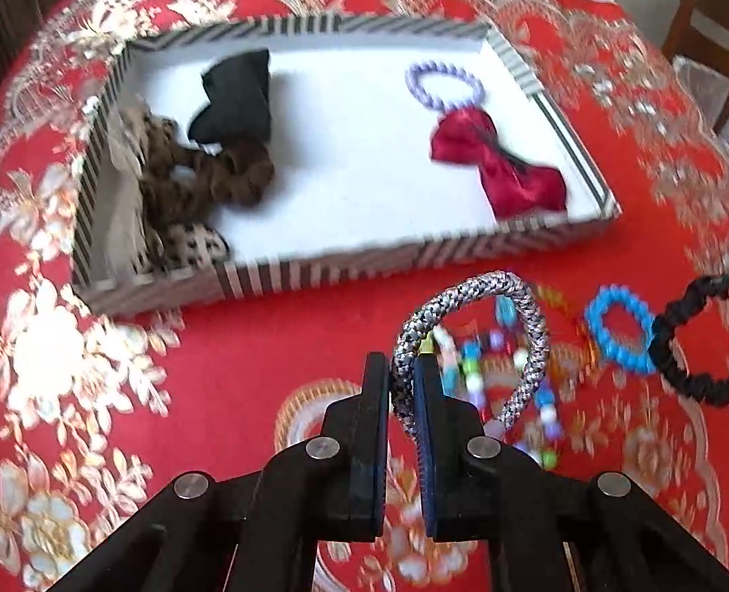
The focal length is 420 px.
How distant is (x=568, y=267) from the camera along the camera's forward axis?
0.845 ft

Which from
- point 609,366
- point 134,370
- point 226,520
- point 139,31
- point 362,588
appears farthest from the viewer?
point 139,31

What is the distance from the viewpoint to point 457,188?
0.883ft

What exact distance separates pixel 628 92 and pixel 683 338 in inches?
12.13

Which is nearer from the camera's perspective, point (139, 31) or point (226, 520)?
point (226, 520)

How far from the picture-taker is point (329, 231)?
243mm

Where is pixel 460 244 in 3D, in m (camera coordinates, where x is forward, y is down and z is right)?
(0.219, -0.027, 0.051)

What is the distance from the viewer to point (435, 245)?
0.214 m

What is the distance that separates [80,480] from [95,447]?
0.021 metres

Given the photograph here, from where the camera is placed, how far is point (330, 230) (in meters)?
0.243

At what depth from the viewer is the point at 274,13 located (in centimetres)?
32.8

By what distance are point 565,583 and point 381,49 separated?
14.95 inches

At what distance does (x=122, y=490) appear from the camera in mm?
170

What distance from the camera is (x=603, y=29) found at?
0.413m

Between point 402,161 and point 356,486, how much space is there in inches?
9.27

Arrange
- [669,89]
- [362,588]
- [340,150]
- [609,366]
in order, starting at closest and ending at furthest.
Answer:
1. [362,588]
2. [609,366]
3. [340,150]
4. [669,89]

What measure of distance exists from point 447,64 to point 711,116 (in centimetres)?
103.7

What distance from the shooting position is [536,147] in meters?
0.300

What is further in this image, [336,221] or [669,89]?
[669,89]

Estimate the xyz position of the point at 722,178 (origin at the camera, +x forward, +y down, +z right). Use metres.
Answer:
(0.350, -0.132, 0.417)

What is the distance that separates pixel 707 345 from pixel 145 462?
0.382 m

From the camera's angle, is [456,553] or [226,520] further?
[456,553]

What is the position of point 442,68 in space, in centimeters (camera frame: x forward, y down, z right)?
(32.0, -19.3, 6.4)
